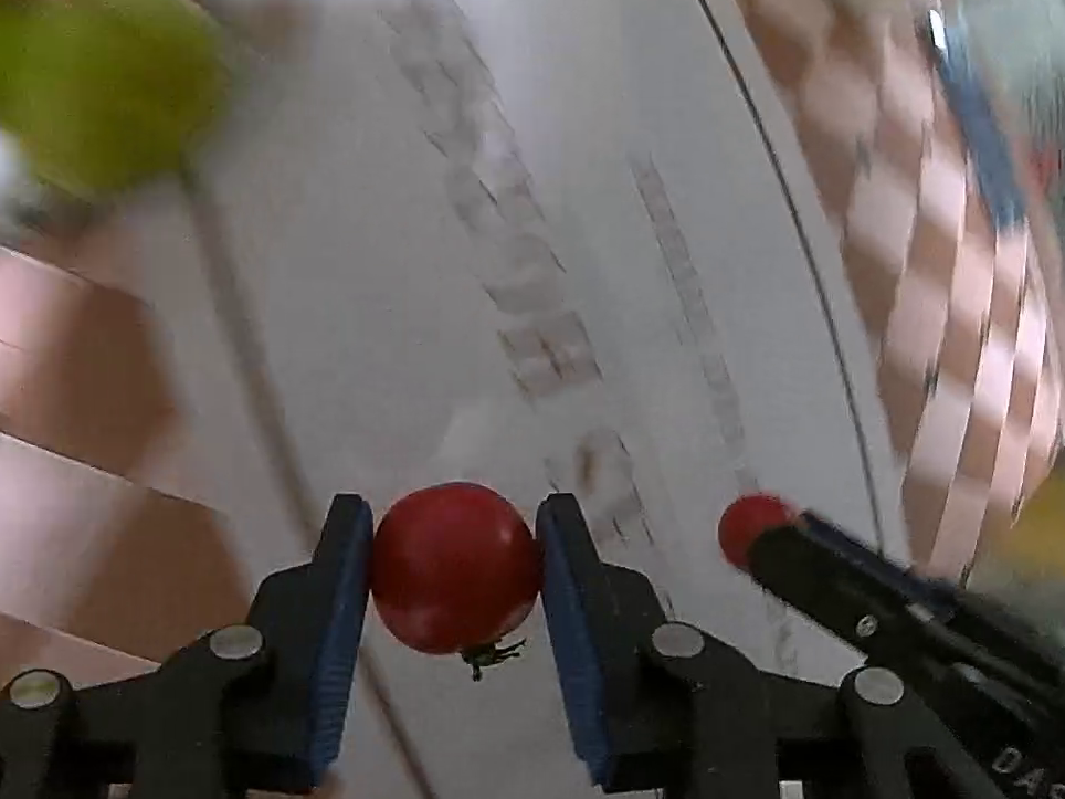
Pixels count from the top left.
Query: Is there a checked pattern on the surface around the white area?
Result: Yes, the surface around the white area has a checked pattern.
Query: How wide does the hand have to open to take the small red tomato at (x=456, y=567)? A rough figure will do. Use a full sentence.
Result: Side to side, the width of the small red tomato at (x=456, y=567) is about 0.03 metres.
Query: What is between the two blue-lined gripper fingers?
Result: A red tomato.
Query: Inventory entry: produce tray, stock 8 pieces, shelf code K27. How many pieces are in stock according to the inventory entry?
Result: The entry lists 8 pieces in stock.
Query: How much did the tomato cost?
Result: I can't tell its price from the photo.
